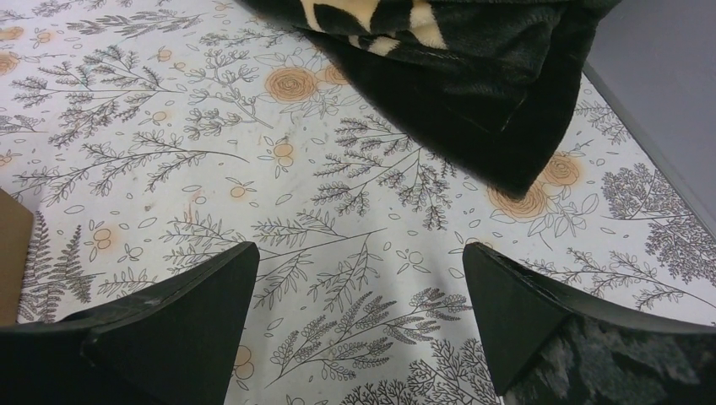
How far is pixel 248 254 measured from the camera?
0.140 m

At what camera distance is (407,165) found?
0.246 meters

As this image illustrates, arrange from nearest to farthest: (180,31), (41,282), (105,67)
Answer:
(41,282) < (105,67) < (180,31)

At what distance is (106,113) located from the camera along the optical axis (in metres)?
0.255

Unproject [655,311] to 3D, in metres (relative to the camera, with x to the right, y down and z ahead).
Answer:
(0.166, 0.059, 0.203)

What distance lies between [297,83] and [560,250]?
218 mm

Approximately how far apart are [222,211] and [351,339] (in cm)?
10.8

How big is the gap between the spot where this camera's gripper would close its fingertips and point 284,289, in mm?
69

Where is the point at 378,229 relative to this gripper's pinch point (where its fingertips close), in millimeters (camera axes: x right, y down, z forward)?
(11, -5, 71)

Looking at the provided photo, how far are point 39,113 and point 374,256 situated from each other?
25.3cm

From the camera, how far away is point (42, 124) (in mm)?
246

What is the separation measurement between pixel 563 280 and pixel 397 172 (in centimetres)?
11.9

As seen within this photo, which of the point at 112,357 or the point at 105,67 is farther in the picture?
the point at 105,67

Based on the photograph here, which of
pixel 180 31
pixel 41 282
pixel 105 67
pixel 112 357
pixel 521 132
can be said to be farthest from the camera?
pixel 180 31

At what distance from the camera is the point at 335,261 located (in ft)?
0.683

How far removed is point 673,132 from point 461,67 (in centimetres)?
18.2

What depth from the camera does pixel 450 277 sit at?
207 mm

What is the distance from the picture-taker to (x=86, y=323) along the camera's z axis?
0.222ft

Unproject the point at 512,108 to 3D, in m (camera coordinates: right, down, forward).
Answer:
(0.111, -0.072, 0.267)

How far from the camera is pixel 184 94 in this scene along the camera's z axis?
268 millimetres

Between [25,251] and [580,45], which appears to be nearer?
[25,251]

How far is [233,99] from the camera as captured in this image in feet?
0.882

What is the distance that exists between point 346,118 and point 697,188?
9.99 inches

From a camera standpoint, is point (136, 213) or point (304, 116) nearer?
point (136, 213)

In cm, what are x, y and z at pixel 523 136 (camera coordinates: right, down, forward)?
(11.3, -4.9, 25.4)

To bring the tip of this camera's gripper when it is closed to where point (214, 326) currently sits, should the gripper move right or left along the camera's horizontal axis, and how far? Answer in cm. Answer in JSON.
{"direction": "left", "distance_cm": 4.3}

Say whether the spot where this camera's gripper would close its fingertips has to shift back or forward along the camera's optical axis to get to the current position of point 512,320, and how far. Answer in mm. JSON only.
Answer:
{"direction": "back", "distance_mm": 47}
